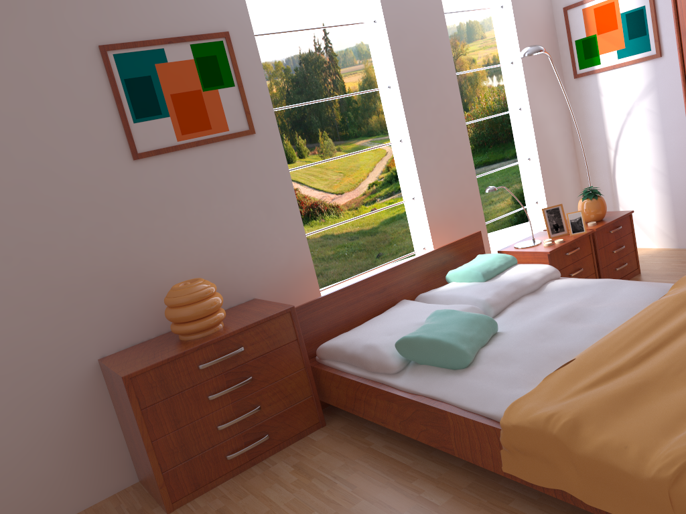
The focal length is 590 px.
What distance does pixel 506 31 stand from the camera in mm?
4280

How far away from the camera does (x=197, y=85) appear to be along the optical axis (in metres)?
2.90

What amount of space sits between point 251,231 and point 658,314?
191 cm

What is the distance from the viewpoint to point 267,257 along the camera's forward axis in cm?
314

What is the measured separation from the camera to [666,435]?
1636mm

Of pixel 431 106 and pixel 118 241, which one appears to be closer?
pixel 118 241

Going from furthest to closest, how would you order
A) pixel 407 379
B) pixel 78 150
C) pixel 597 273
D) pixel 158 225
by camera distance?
1. pixel 597 273
2. pixel 158 225
3. pixel 78 150
4. pixel 407 379

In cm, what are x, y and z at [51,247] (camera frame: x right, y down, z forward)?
(-125, -4, 255)

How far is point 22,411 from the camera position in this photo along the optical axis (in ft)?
8.20

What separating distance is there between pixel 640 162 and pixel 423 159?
1709mm

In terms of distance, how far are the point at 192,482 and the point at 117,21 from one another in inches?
81.2

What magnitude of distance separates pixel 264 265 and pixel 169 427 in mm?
997

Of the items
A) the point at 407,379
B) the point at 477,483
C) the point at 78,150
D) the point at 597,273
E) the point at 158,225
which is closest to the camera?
the point at 477,483

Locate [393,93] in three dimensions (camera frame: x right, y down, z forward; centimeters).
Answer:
(31, -101, 367)

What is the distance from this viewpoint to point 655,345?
6.95 feet

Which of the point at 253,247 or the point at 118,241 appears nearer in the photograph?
the point at 118,241

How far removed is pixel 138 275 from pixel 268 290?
686mm

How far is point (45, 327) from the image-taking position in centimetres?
254

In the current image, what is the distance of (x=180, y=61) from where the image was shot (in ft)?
9.33

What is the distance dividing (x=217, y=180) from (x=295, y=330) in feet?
2.82

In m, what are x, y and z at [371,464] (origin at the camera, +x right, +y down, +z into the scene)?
(0.12, 0.86, 2.44)

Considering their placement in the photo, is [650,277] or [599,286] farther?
[650,277]

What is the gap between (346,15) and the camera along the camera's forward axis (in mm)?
5685
